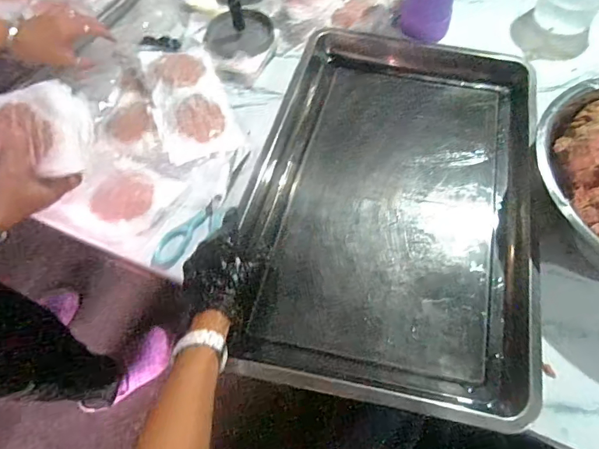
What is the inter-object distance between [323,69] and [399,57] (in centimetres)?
13.4

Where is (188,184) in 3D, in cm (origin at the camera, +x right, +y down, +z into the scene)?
(-15.7, -6.0, 66.0)

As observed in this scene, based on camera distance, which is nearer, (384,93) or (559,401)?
(559,401)

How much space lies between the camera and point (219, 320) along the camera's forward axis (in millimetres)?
459

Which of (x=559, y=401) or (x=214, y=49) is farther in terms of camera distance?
(x=214, y=49)

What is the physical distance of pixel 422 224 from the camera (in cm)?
58.9

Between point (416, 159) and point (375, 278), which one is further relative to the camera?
point (416, 159)

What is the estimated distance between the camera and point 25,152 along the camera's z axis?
1.789 feet

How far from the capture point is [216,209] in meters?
0.635

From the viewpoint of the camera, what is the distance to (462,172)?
62.5 cm

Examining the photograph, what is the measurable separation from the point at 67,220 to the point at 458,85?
62.7cm

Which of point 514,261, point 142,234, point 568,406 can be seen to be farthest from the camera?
point 142,234

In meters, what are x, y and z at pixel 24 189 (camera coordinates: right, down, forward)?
(-0.303, -0.041, 0.538)

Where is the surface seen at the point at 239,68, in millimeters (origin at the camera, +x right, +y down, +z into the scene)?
(-100, -272, 760)

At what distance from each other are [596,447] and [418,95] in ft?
1.801

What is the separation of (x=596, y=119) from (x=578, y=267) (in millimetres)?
216

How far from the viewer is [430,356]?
0.504m

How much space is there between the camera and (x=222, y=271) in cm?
49.9

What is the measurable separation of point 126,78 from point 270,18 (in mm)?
268

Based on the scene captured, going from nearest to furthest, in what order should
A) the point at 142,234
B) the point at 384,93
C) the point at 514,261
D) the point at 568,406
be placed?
the point at 568,406
the point at 514,261
the point at 142,234
the point at 384,93

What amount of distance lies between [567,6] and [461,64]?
10.75 inches

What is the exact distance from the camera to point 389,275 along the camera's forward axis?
552 mm

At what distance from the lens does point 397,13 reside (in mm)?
770
